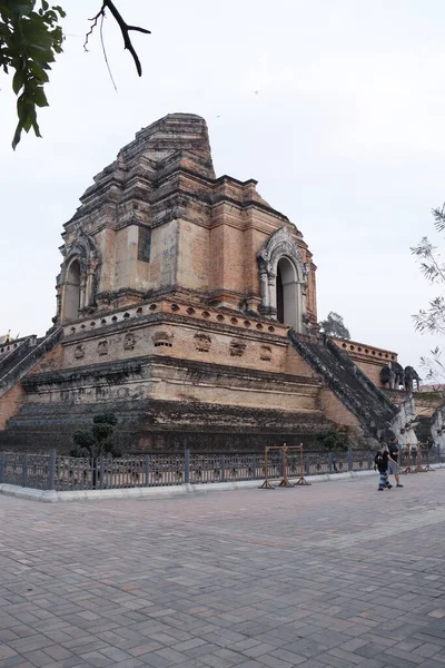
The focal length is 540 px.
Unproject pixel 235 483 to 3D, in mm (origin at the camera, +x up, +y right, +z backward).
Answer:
(-3612, 309, -12984)

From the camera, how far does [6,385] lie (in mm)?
19359

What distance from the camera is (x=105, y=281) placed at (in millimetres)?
22797

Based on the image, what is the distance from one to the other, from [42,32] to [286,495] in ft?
35.1

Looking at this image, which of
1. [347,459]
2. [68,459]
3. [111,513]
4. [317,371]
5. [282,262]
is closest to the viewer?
[111,513]

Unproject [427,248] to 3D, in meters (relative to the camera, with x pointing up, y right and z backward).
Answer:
(0.99, 2.39, -6.25)

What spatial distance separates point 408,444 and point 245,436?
635 centimetres

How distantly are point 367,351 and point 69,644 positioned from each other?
24.9 meters

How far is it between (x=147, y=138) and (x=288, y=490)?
19575mm

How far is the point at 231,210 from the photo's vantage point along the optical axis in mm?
23531

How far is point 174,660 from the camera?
3248mm

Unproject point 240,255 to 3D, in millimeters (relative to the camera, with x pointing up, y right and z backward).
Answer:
(3429, 803, -23516)

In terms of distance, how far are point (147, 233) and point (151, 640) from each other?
20711 millimetres

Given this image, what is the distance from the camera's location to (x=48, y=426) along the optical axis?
16.7m

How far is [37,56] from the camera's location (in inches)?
84.8

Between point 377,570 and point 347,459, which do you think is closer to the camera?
point 377,570

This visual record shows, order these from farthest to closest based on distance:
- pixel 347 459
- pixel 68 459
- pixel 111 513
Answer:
pixel 347 459, pixel 68 459, pixel 111 513

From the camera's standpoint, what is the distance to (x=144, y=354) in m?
16.8

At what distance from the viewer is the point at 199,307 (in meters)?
18.1

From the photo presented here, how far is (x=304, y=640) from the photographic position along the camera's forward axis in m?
3.56

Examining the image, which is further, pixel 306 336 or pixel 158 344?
pixel 306 336

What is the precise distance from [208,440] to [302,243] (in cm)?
1457
